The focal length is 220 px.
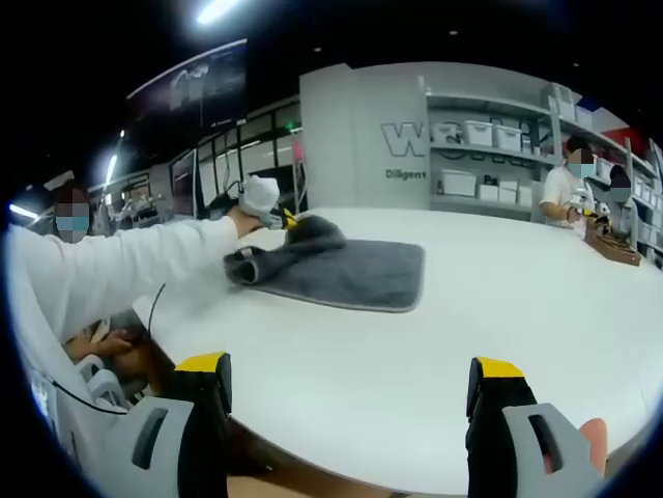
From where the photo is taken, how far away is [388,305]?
1.178ft

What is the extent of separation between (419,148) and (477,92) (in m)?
1.215

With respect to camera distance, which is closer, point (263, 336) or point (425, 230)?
point (263, 336)

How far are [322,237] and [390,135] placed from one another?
2.530 m

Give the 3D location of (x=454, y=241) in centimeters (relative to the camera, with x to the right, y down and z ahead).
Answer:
(36.6, -5.9, 65.6)

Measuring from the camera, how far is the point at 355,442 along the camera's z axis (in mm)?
155

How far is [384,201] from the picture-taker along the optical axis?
2.863 metres

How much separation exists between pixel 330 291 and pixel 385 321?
12.9 centimetres

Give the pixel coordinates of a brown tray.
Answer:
[611,246]

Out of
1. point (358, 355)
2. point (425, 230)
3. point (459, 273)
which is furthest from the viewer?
point (425, 230)

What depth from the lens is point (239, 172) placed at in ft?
13.290

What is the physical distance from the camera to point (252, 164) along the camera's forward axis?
12.674ft

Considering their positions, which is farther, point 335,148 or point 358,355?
point 335,148

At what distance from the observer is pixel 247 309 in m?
0.379

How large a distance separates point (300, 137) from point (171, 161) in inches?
157.51

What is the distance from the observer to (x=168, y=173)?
3.825 metres

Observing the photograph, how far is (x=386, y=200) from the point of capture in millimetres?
2847

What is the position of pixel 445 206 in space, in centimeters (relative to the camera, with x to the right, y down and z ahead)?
(128.3, -64.8, 246.7)
